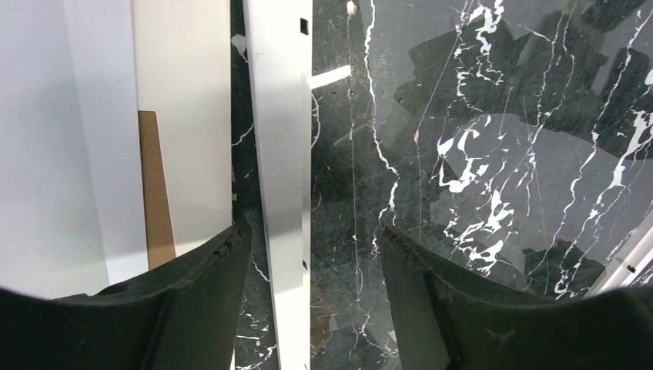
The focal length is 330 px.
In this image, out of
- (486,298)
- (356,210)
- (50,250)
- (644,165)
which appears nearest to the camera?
(486,298)

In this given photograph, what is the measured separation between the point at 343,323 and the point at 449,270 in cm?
15.7

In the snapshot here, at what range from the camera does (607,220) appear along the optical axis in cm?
26.0

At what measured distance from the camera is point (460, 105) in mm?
152

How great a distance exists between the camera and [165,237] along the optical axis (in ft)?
0.466

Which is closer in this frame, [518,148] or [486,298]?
[486,298]

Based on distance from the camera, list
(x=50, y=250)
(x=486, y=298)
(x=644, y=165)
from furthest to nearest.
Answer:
(x=644, y=165), (x=50, y=250), (x=486, y=298)

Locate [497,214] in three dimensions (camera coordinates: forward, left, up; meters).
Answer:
(0.211, -0.113, -0.017)

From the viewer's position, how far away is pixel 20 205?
0.115m

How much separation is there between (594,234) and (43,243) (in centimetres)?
36.0

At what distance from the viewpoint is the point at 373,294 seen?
21.9 centimetres

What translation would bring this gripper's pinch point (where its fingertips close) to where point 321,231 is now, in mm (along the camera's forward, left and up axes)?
(22, -3, -5)

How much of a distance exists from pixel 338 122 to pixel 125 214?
92 mm

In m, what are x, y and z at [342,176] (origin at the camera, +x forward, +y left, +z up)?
(0.155, -0.010, 0.005)

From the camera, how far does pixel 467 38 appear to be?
13.3 centimetres

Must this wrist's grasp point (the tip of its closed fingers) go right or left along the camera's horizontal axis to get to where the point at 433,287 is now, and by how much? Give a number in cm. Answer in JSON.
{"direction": "right", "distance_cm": 3.0}

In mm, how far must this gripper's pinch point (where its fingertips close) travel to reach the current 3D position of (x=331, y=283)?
64

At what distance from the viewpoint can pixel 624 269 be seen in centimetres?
32.6

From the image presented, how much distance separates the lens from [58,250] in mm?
130

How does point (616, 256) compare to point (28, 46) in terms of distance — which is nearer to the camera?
point (28, 46)

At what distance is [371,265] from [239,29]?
148 mm

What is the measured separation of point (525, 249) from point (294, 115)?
0.713ft

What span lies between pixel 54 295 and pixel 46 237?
0.113ft

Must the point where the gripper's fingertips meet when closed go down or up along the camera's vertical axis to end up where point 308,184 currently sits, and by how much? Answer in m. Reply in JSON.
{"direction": "up", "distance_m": 0.019}

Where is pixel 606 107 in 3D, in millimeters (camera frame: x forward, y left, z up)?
(183, -159, 45)

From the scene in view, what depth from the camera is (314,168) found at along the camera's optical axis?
0.486 feet

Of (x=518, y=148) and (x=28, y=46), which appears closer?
(x=28, y=46)
